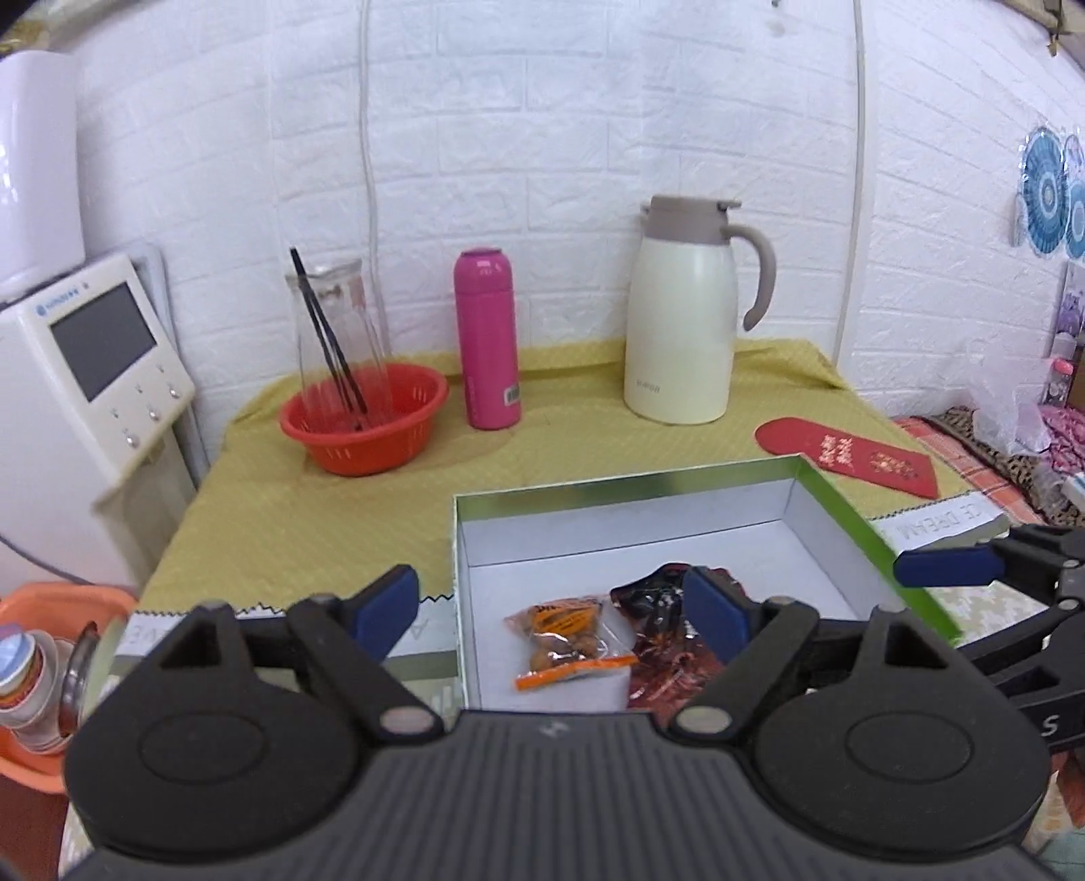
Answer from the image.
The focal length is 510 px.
- I'm curious how wide the pink bottle seen at x=487, y=339 is.
- It's about 0.062 m across.
- Which is nearest the camera out of the pink bottle seen at x=487, y=339 and the open box seen at x=611, y=485?
- The open box, I think.
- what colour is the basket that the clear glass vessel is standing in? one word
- Red
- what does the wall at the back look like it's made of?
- It looks like white-painted brick or brick-pattern panels.
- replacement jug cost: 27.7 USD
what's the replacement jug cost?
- The replacement jug costs 27.7 USD.
- Guess how far the cream thermos jug seen at x=685, y=305 is from the lens.
- Close to 0.514 m.
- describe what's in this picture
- A gripper faces a cloth-covered table holding an open box of packets, a jug, a bottle, a basket with a glass vessel and a red envelope, against a white wall.
- What's the camera's distance to the orange peanut snack packet seen at x=567, y=638?
- Depth: 0.271 m.
